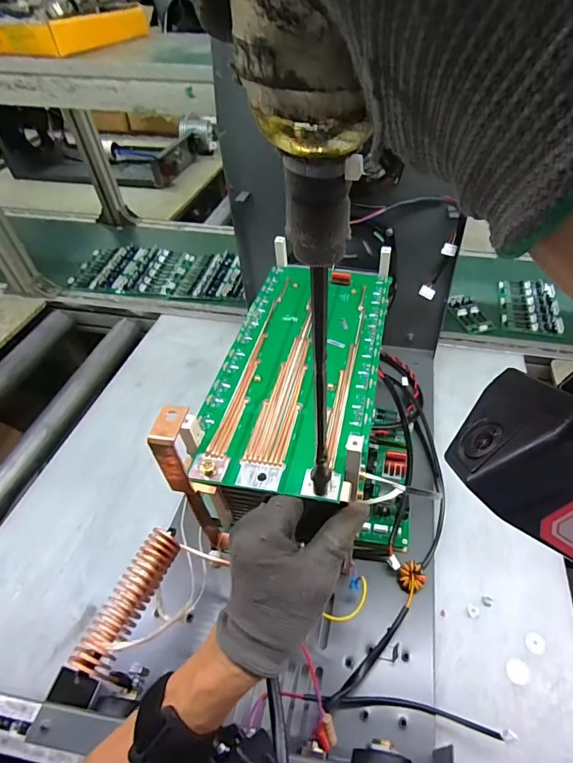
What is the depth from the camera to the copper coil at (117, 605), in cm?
36.1
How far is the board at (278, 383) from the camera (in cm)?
39.1
